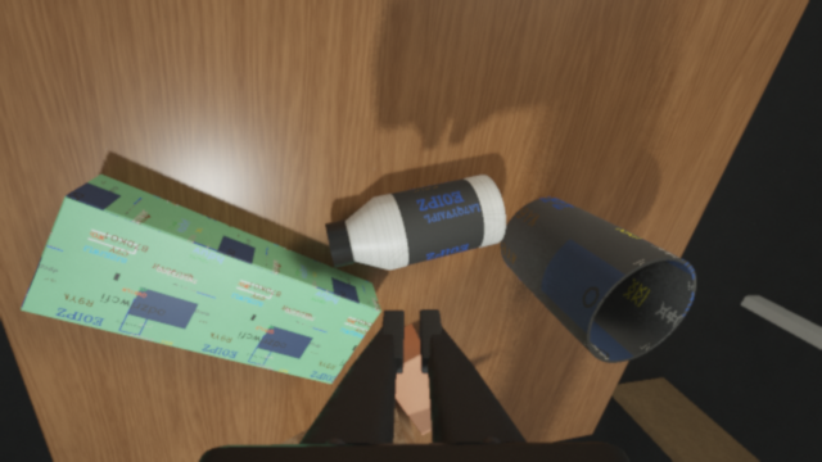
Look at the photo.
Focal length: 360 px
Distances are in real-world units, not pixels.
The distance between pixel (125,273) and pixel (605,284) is 268 mm.
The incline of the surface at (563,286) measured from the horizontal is 89°.
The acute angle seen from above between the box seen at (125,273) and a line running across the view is 34°.
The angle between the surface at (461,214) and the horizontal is 28°.
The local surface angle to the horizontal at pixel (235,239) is 90°.
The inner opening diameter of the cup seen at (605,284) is 75 mm.
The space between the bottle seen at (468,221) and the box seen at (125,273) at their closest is 14 mm.
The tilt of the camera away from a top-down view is 30°.
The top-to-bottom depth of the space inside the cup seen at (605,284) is 107 mm.
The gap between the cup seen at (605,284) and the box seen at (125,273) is 112 mm.
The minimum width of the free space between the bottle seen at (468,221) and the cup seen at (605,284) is 28 mm.
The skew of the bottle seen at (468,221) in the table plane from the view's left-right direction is 6°.
